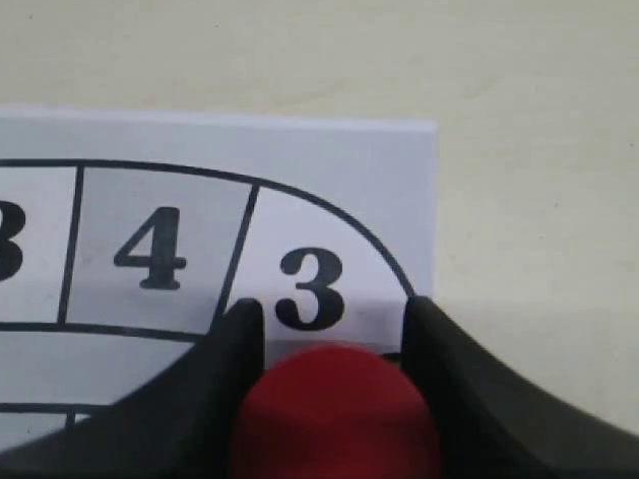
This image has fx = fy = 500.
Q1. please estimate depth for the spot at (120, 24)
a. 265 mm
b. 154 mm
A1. b

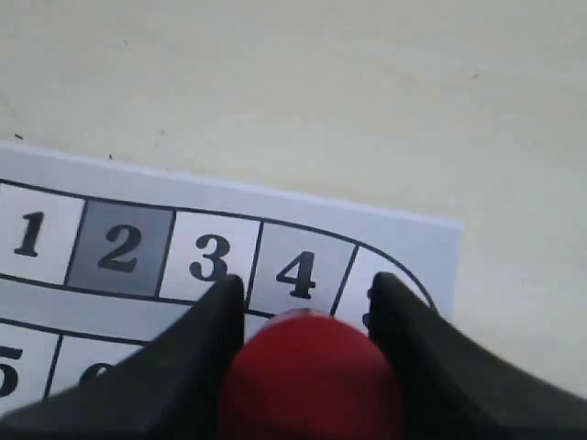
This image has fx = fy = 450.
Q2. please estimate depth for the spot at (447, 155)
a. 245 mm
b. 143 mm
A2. a

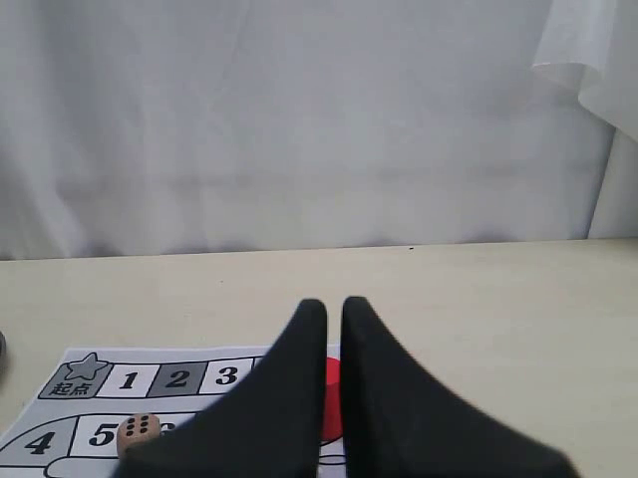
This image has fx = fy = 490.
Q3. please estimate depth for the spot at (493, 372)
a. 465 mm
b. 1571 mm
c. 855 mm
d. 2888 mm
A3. a

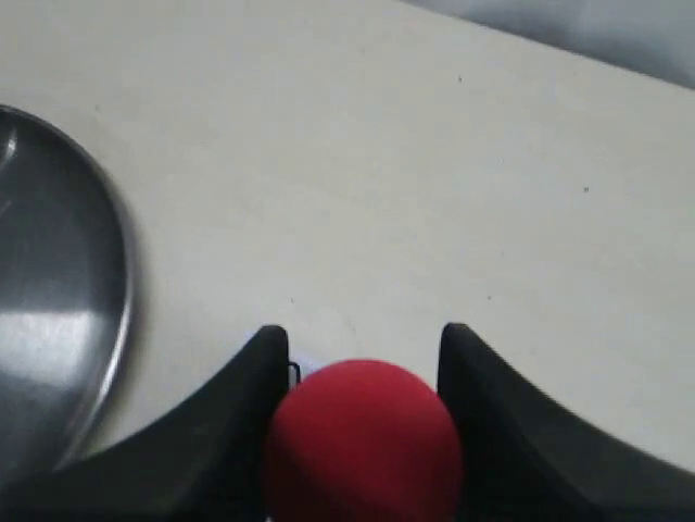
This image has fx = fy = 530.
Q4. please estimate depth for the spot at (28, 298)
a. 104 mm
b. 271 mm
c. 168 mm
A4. b

